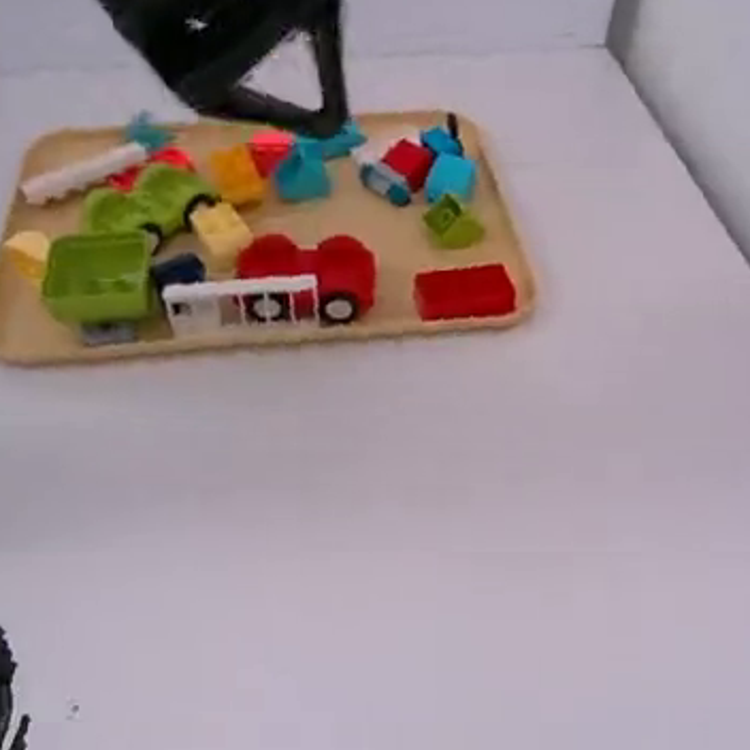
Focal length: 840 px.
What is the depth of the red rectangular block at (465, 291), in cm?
58.0
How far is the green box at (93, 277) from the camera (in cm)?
52.0
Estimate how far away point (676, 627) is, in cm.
43.6
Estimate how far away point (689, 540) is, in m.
0.47
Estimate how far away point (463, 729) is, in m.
0.40
